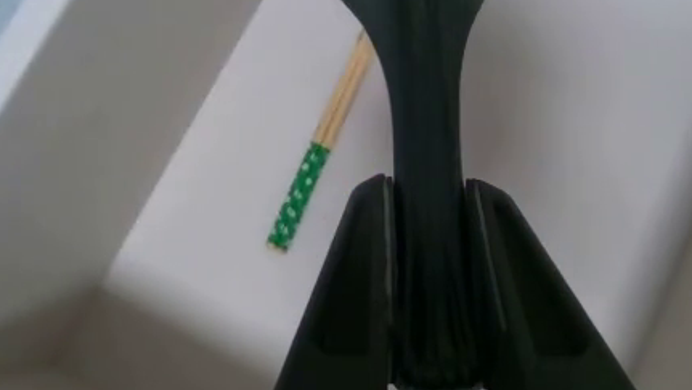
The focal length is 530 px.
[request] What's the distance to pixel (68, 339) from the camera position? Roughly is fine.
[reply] 35 cm
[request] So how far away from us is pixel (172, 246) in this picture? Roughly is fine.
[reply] 35 cm
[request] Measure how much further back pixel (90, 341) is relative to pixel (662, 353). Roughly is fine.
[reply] 6 cm
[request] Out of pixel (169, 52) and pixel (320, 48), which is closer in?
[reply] pixel (169, 52)
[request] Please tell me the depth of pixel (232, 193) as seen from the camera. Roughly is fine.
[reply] 35 cm
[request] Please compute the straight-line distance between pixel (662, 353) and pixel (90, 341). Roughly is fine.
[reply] 35 cm
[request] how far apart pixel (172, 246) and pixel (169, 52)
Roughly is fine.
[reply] 12 cm
